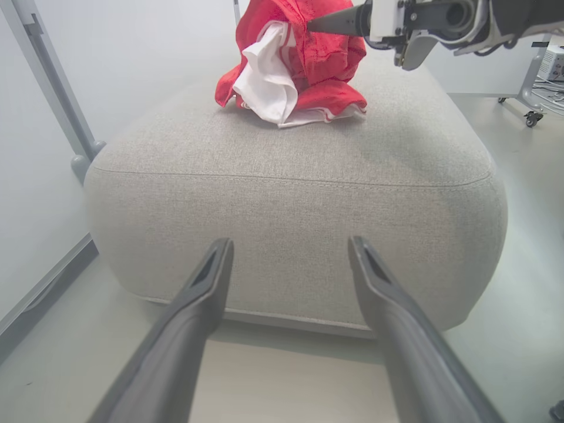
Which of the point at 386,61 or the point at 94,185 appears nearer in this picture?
the point at 94,185

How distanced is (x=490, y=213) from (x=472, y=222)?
0.082ft

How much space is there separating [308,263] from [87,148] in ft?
2.083

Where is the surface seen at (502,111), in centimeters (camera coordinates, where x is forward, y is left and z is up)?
(131.3, -105.5, 48.3)

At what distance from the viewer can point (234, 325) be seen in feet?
1.813

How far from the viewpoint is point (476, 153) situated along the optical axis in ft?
1.040

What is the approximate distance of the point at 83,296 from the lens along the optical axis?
0.644 m

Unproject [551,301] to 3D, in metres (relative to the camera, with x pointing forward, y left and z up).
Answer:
(0.517, -0.537, -0.178)

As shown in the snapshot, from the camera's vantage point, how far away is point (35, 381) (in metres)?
0.491

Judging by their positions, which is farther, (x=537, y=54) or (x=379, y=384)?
(x=537, y=54)

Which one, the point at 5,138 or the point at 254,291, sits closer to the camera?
the point at 254,291

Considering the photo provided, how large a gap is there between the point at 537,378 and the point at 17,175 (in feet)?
3.188

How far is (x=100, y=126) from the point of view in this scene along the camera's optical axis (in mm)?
724

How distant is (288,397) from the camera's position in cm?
44.1

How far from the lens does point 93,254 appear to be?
746mm

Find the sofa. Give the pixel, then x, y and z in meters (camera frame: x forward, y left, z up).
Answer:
[296, 223], at (0.319, -0.017, -0.013)

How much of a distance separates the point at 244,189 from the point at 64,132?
54.1cm

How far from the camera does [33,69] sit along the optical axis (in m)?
0.556
